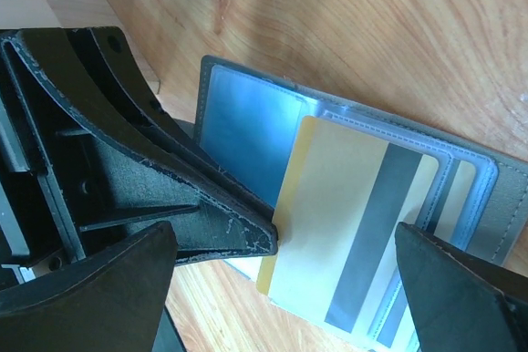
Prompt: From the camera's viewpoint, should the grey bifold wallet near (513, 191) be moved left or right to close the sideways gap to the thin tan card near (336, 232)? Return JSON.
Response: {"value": "left"}

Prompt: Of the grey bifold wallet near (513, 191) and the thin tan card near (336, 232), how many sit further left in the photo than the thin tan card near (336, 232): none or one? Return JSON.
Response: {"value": "none"}

